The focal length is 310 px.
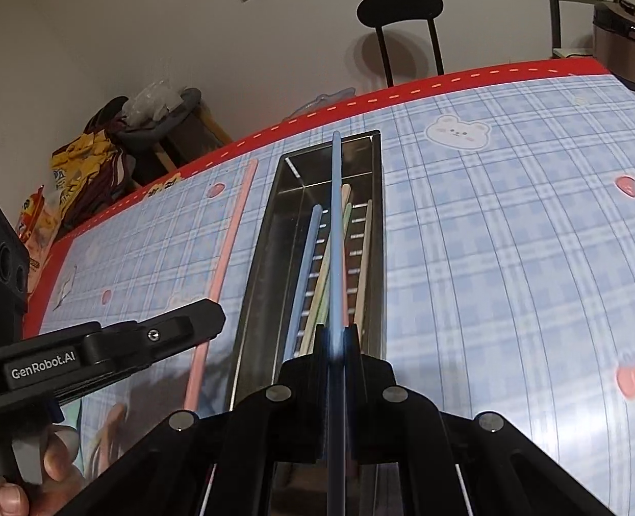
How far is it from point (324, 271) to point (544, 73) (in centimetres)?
36.7

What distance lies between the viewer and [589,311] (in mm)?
142

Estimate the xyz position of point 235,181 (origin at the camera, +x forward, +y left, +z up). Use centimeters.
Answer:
(37.3, 10.2, 9.4)

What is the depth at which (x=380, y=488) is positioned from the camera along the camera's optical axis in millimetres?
147

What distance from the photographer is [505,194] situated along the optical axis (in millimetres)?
213

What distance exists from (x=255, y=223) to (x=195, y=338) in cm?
19.1

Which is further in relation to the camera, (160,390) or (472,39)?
(472,39)

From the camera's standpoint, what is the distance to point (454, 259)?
206 millimetres

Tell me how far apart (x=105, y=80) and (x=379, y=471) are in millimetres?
1506

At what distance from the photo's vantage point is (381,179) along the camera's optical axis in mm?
219

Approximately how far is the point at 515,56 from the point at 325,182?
115.2 cm

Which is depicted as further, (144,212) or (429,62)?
(429,62)

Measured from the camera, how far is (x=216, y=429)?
72 mm

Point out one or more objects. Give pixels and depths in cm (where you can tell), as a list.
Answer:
- pink chopstick (222, 255): 30.9 cm
- black stool (399, 9): 64.0 cm
- blue chopstick (334, 218)
- rice cooker (630, 46)

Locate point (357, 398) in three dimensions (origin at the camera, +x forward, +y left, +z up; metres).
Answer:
(0.081, -0.011, -0.039)

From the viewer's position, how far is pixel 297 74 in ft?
3.28

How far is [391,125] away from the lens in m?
0.31

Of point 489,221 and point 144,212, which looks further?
point 144,212
